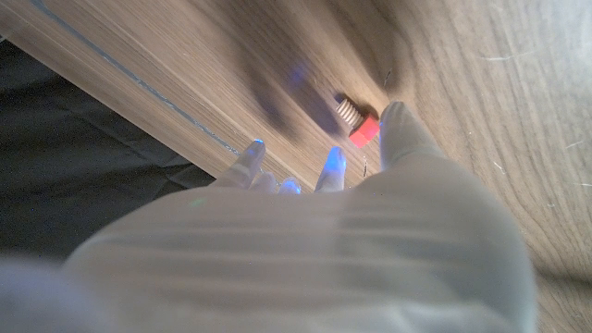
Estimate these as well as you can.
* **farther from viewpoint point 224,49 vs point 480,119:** point 224,49
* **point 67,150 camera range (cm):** 42.5
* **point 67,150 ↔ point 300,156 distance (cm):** 50.8
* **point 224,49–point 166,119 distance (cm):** 25.6
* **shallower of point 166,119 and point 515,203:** point 515,203
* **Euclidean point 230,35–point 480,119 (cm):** 18.2
